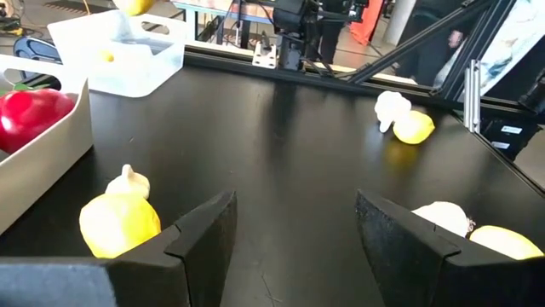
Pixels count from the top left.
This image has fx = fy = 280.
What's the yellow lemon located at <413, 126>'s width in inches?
2.3
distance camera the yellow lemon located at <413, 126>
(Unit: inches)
16.7
